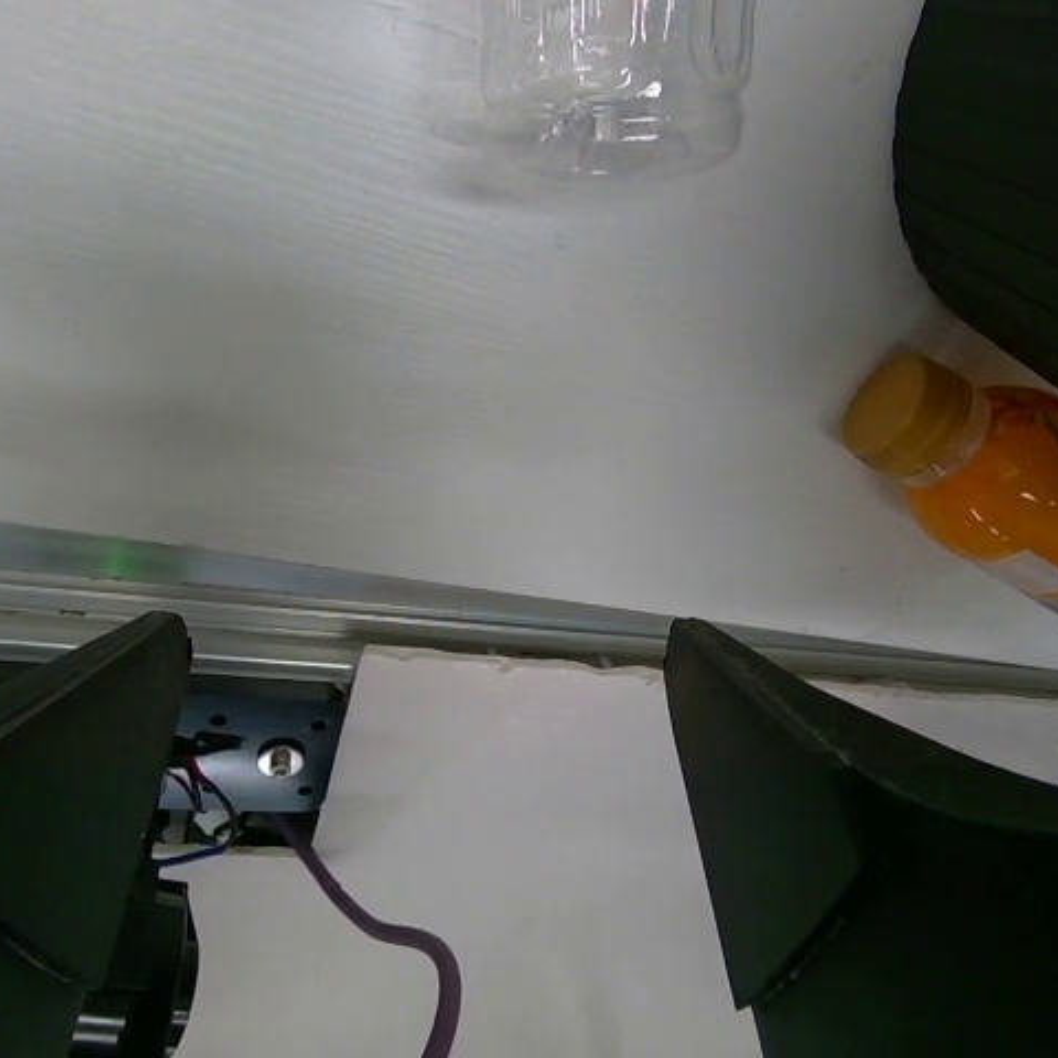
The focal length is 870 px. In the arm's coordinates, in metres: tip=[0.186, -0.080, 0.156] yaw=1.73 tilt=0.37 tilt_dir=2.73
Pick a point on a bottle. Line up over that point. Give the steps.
Bottle: pixel (1021, 486)
Spot straight below the gripper: (344, 340)
Offset right in the picture ≈ 0.212 m
Offset up in the picture ≈ -0.043 m
Picture right, in the arm's axes = (cos(yaw), sin(yaw)) = (cos(1.73), sin(1.73)) = (-0.159, 0.987)
Picture up, in the arm's axes = (-sin(yaw), cos(yaw)) = (-0.987, -0.159)
Move = offset right × picture right + offset up × picture up = 0.212 × (-0.159, 0.987) + (-0.043) × (-0.987, -0.159) = (0.009, 0.216) m
Target = tip + move = (0.186, -0.080) + (0.009, 0.216) = (0.195, 0.136) m
Length of the move = √(0.009² + 0.216²) = 0.216 m
Already lined up (within 0.02 m)? 0.216 ≥ 0.02, so no
